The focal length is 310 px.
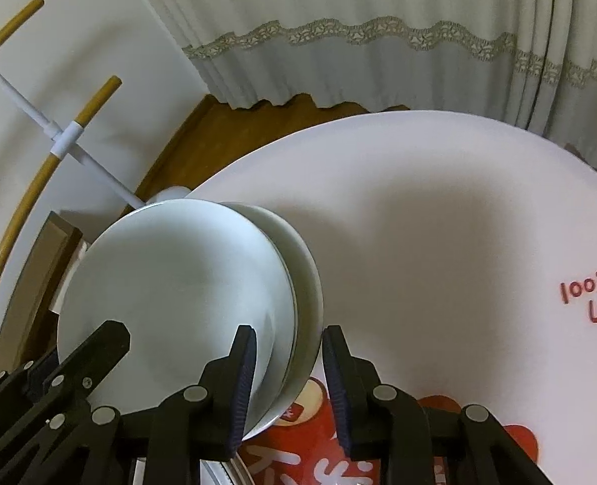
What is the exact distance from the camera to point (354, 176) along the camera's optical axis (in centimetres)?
23.2

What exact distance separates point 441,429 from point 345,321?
126 millimetres

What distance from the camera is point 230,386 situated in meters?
0.078

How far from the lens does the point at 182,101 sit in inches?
57.12

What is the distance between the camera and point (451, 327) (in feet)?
0.539

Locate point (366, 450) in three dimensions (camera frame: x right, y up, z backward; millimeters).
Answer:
(17, -51, -62)

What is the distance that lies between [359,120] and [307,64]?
100.9cm

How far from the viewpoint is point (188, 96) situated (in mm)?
1467

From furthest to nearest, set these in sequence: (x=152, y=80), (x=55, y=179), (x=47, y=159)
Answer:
1. (x=152, y=80)
2. (x=55, y=179)
3. (x=47, y=159)

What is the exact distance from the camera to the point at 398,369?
0.538 feet

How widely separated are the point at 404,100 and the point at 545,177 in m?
1.010

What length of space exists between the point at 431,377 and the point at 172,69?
1679 millimetres

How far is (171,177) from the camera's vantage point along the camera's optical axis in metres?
1.420

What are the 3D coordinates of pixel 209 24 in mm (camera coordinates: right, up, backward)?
(-355, 902, -997)

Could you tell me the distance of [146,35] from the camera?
1.105 m

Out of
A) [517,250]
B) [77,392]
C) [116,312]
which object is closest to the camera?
[77,392]

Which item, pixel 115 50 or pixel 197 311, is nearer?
pixel 197 311

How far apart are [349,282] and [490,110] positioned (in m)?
1.033

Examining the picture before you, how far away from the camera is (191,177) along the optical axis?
1367mm

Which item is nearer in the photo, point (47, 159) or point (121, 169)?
point (47, 159)

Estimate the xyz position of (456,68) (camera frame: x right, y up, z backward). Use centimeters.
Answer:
(51.1, 56.3, -78.7)

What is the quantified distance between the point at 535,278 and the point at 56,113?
149.4 centimetres

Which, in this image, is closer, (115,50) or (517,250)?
(517,250)
